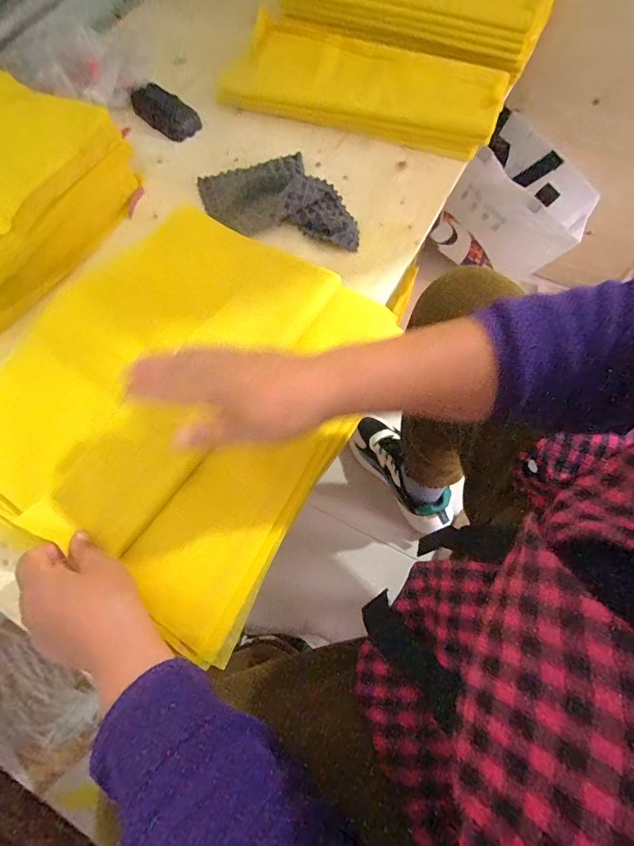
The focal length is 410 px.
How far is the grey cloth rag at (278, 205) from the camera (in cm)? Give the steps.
Endpoints: (199, 196), (357, 222)
Actual size ~ 19.5 cm
Apparent size = sqrt((357 - 199)**2 + (222 - 196)**2) = 160 px
Depth = focal length * actual size / apparent size = 410 * 19.5 / 160 = 50.0 cm
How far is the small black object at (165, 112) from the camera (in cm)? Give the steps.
Endpoints: (132, 89), (193, 137)
Actual size ~ 11.0 cm
Apparent size = sqrt((193 - 132)**2 + (137 - 89)**2) = 78 px
Depth = focal length * actual size / apparent size = 410 * 11.0 / 78 = 57.8 cm
